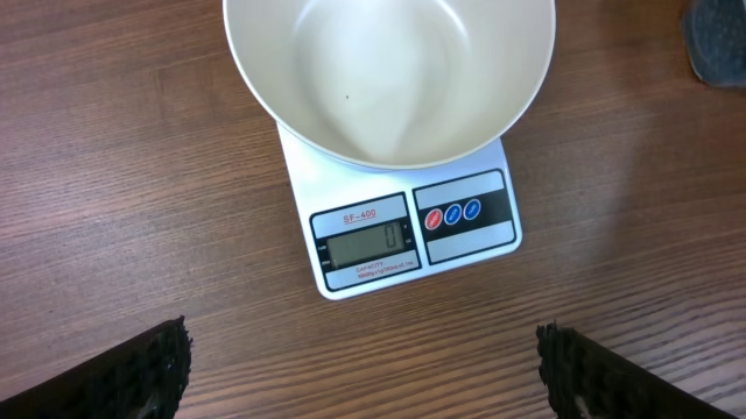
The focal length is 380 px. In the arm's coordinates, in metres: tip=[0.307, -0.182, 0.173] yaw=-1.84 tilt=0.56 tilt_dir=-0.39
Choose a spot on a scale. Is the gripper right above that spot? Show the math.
Scale: at (400, 225)
Spot straight below the gripper: (353, 284)
Gap right in the image ≈ 0.031 m
Gap up in the image ≈ 0.041 m
Image right, in the arm's axes = (cos(yaw), sin(yaw)) = (cos(-1.84), sin(-1.84)) = (-0.266, -0.964)
Image up, in the arm's axes = (-sin(yaw), cos(yaw)) = (0.964, -0.266)
Move = gap right × image right + gap up × image up = 0.031 × (-0.266, -0.964) + 0.041 × (0.964, -0.266) = (0.031, -0.041) m
Target = tip + move = (0.307, -0.182) + (0.031, -0.041) = (0.338, -0.223) m
Length of the move = √(0.031² + (-0.041)²) = 0.051 m
Lined up (within 0.02 m)? 0.051 ≥ 0.02, so no
